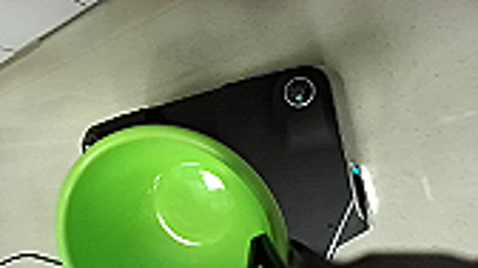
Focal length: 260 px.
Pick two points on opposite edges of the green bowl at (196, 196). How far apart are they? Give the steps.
True size ≈ 12.6 cm
Edge pixels: (61, 196), (271, 196)
Apparent size = 271 − 61 = 210 px
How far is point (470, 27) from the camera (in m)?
0.587
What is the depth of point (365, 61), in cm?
66.5
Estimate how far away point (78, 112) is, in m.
1.114
